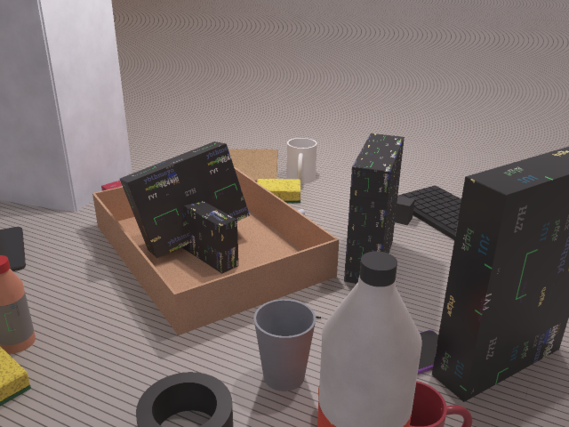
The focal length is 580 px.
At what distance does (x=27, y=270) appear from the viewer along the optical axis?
101.9 centimetres

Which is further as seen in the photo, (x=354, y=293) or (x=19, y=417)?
(x=19, y=417)

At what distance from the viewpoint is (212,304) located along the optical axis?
2.889 feet

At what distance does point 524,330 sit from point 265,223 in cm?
56.2

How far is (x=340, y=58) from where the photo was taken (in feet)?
8.361

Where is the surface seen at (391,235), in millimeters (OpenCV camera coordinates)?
(200, 41, 1075)

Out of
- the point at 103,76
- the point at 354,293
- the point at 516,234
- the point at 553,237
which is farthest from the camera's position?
the point at 103,76

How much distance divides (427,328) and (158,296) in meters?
0.420

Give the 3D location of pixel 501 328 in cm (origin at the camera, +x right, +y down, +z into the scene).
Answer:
(27.4, 14.5, 72.8)

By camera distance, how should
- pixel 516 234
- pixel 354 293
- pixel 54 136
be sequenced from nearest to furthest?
1. pixel 354 293
2. pixel 516 234
3. pixel 54 136

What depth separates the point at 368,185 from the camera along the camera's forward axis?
90.5 centimetres

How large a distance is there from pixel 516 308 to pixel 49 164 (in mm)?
925

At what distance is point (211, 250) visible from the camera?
3.321 ft

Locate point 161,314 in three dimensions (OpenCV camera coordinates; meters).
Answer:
(-0.195, 0.160, 0.913)

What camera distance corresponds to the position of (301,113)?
6.033 feet

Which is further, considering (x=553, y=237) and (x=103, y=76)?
(x=103, y=76)

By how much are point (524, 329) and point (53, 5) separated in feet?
3.160

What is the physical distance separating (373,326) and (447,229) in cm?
71.3

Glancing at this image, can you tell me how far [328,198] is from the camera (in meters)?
1.289

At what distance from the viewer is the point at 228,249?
3.285 feet

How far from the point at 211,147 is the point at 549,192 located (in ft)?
1.973

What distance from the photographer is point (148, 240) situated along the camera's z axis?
40.36 inches
